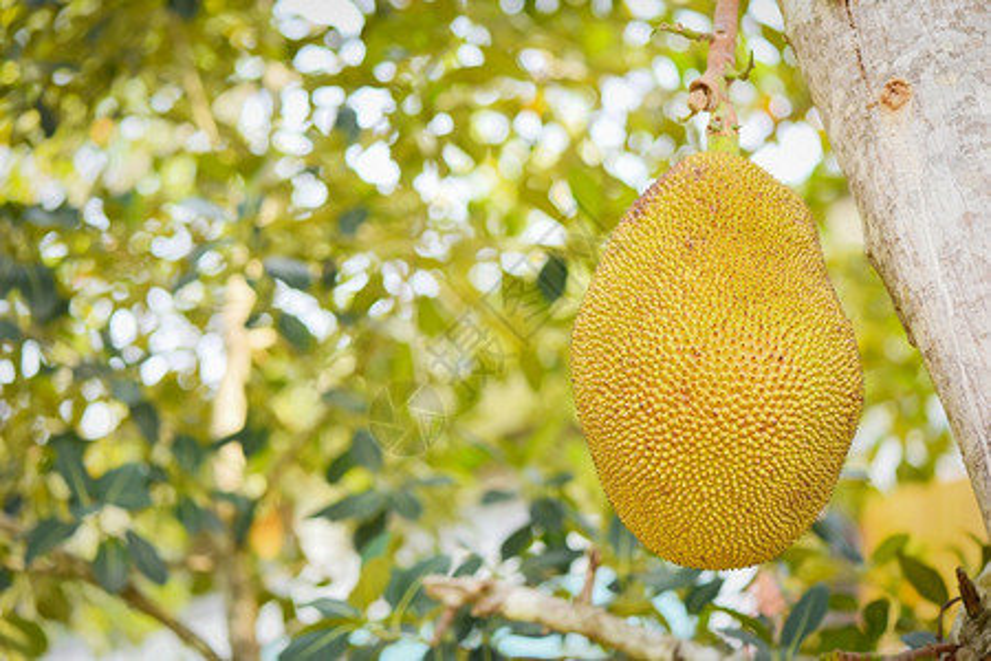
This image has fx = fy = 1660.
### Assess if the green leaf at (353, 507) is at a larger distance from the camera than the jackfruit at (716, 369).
yes

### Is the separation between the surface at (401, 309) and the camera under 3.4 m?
yes

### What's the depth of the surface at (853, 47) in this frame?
1.43 m

